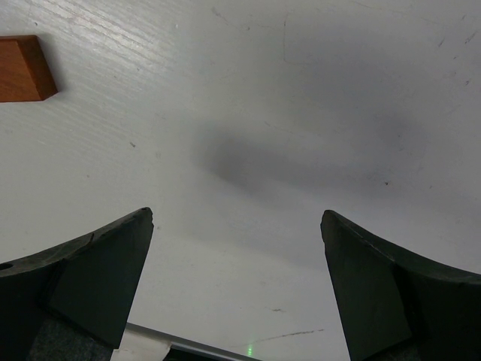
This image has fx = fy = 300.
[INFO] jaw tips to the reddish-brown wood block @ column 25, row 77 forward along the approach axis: 50 mm.
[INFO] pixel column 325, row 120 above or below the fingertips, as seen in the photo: Above.
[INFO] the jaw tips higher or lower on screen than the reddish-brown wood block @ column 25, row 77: Lower.
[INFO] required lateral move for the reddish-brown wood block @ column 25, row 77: Left.
